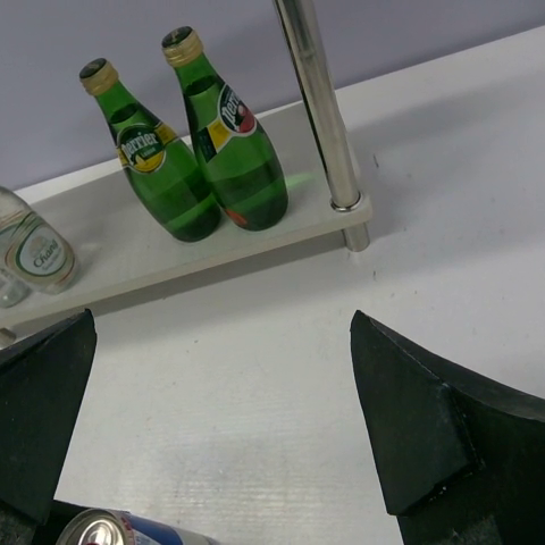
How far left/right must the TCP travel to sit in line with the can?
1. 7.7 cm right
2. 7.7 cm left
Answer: 2.
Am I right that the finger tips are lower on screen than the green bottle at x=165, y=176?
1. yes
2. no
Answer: 1.
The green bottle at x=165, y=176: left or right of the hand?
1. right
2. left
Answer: 2.
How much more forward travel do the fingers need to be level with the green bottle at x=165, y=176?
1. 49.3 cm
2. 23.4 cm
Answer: 2.
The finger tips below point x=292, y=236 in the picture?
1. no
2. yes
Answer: 2.
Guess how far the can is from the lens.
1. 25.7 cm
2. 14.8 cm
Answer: 1.
